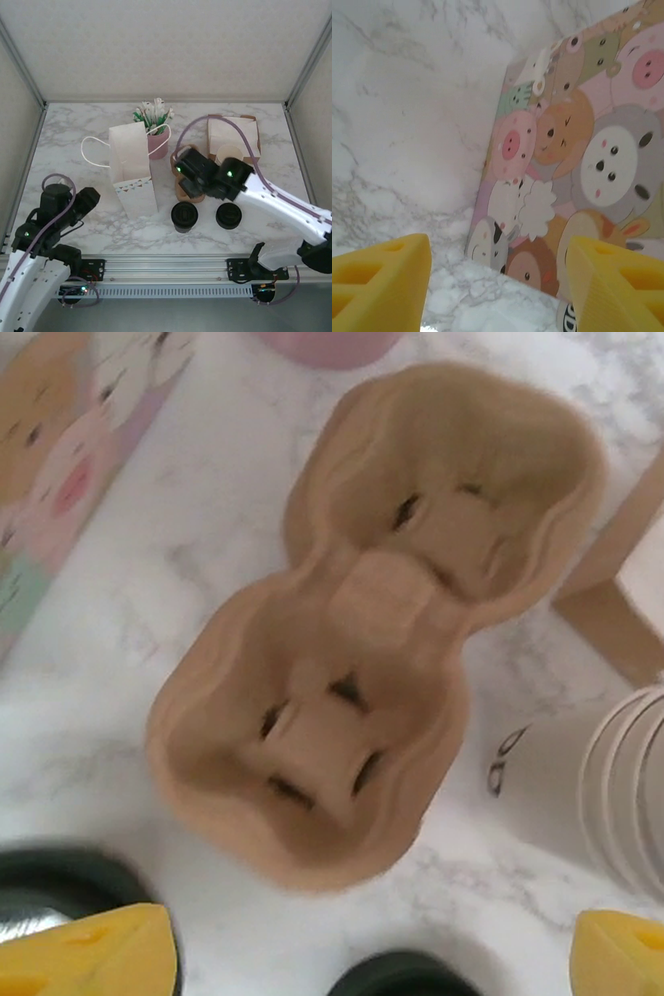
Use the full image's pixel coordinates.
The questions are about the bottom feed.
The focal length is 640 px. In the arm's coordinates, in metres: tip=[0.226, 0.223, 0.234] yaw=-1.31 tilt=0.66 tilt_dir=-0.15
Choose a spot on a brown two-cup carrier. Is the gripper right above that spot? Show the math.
Brown two-cup carrier: pixel (370, 625)
Where the gripper would land: (265, 851)
Error right in the picture ≈ 0.037 m
Error up in the picture ≈ 0.079 m
Picture right, in the arm's axes = (cos(yaw), sin(yaw)) = (cos(-1.31), sin(-1.31)) = (0.258, -0.966)
Picture up, in the arm's axes = (-sin(yaw), cos(yaw)) = (0.966, 0.258)
Move = error right × picture right + error up × picture up = 0.037 × (0.258, -0.966) + 0.079 × (0.966, 0.258) = (0.086, -0.015) m
New position = tip + move = (0.226, 0.223) + (0.086, -0.015) = (0.312, 0.208) m
Distance to move = √(0.086² + (-0.015)²) = 0.087 m
Lined up (within 0.02 m)? 0.087 ≥ 0.02, so no
